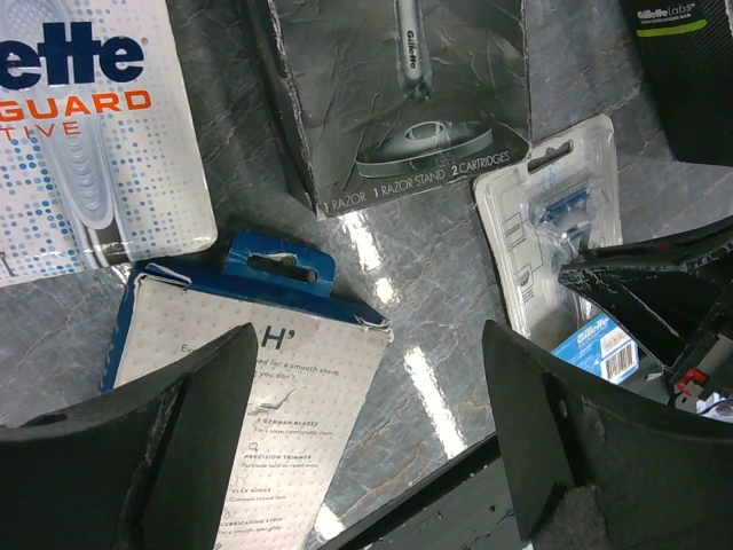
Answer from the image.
Query: Tell me if the tool tip is pointed at the Gillette SkinGuard card at [103, 183] with no more than 5 cm of miss. Reply YES or NO.
Result: NO
Query: If I wanted my jaws lined up with the black box at [401, 96], how far would I slide sideways in cm?
Result: 1.2 cm right
Query: How far is the black box at [401, 96] in front of your fingers, counting only the direction they point in cm?
Result: Roughly 7.4 cm
Query: What is the depth gap between the gripper fingertips and the Gillette SkinGuard card at [103, 183], along the approach direction only in cm?
Result: Roughly 4.7 cm
